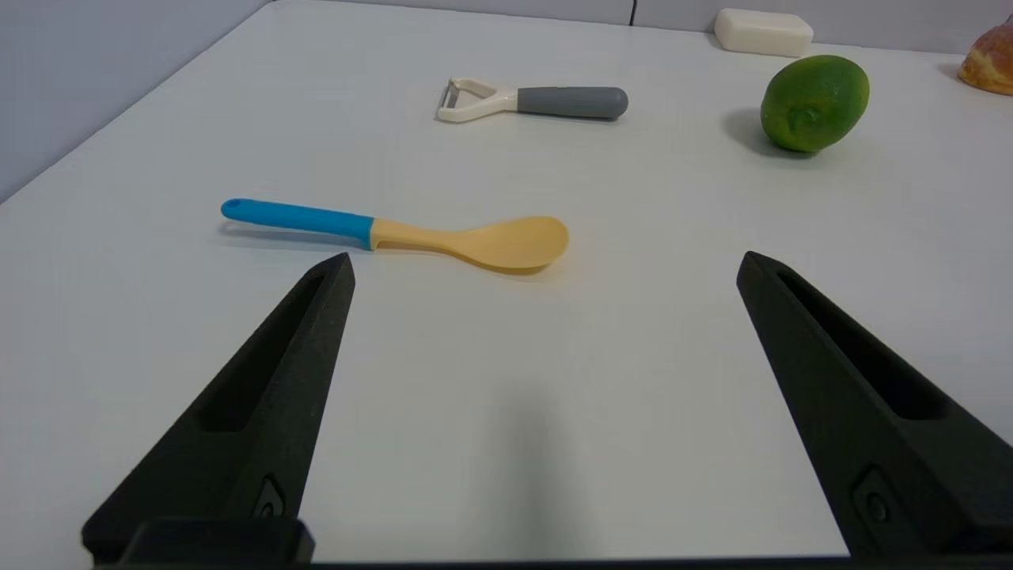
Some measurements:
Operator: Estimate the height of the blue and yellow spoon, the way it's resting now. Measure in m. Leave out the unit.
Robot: 0.019
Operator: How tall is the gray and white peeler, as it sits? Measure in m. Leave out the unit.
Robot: 0.021
